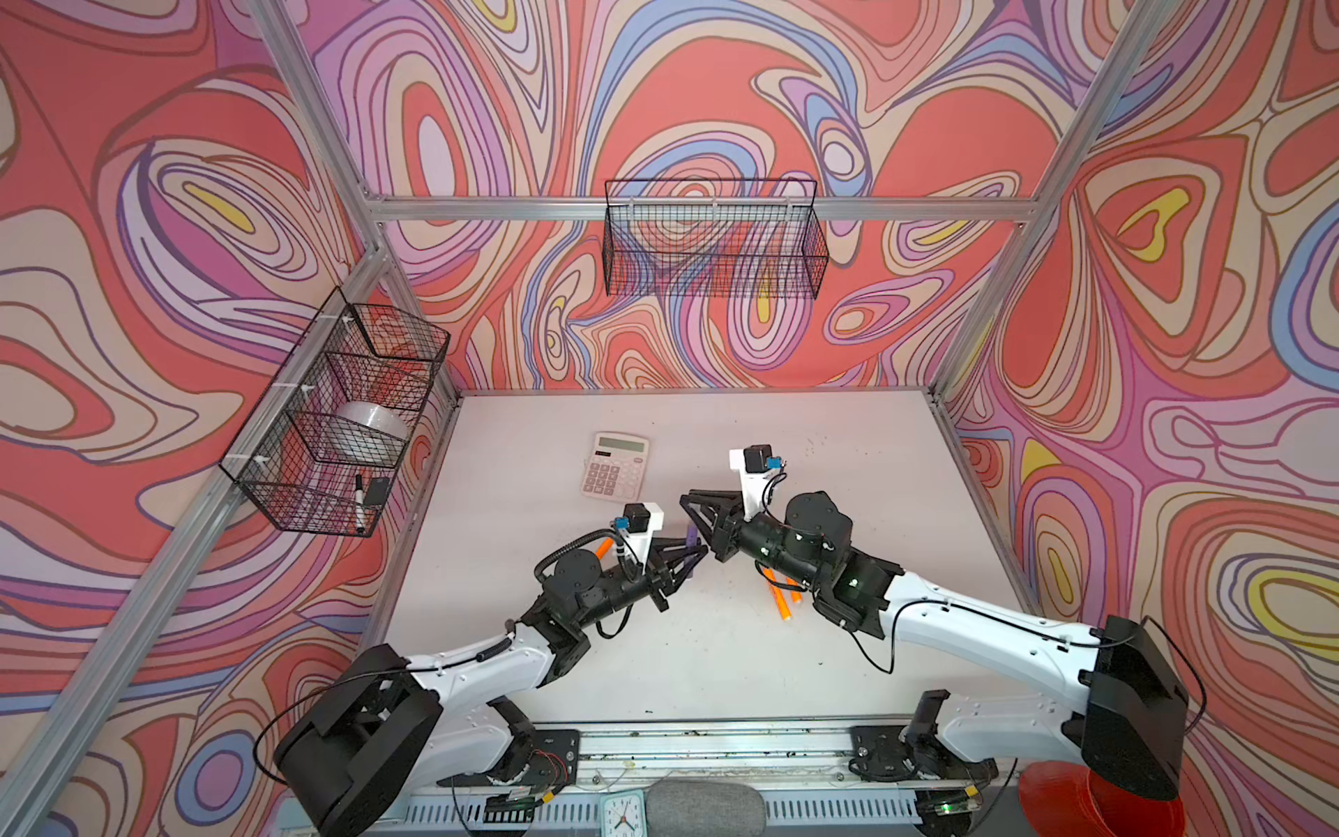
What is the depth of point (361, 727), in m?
0.46
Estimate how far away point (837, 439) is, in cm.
115.9
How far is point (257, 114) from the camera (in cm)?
70.7
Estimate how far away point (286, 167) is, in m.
0.75
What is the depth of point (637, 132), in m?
0.86
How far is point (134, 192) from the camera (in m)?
0.53
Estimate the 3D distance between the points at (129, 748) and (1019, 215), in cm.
145.1
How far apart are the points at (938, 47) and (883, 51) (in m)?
0.08
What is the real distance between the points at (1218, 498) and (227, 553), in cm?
124.2
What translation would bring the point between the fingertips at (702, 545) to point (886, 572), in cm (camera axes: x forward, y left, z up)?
-17.4, -19.7, 0.4
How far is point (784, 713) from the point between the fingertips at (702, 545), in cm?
30.6
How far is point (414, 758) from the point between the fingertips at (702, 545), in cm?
42.4
